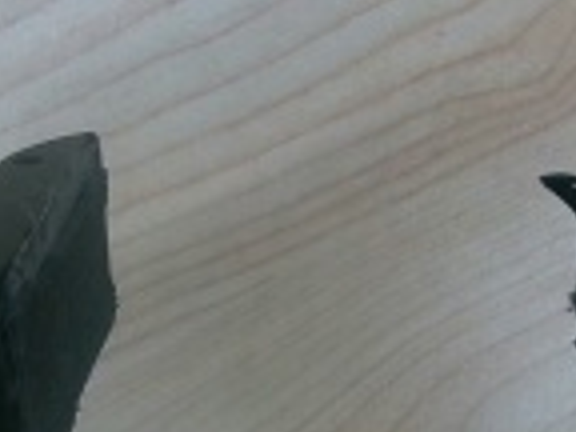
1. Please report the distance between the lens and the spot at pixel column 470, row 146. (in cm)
16.8 cm
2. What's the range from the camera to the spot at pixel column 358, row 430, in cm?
16.5 cm
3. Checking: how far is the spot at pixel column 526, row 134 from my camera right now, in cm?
16.8 cm
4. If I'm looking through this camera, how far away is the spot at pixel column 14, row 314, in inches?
3.1 in
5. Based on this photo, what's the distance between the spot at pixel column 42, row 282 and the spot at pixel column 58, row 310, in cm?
0.6 cm
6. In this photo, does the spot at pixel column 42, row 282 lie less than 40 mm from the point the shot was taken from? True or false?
false
